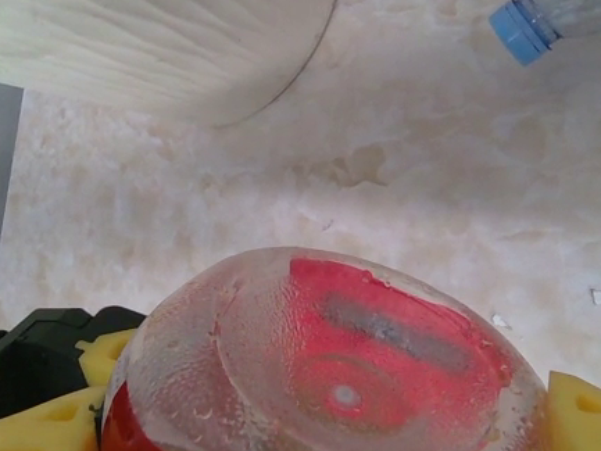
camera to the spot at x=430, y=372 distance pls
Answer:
approximately 8.3 cm
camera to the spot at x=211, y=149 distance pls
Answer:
approximately 44.5 cm
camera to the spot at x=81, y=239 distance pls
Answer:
approximately 55.7 cm
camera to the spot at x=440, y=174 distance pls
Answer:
approximately 31.6 cm
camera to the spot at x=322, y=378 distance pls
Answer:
approximately 7.8 cm
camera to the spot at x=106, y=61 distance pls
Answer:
approximately 30.3 cm
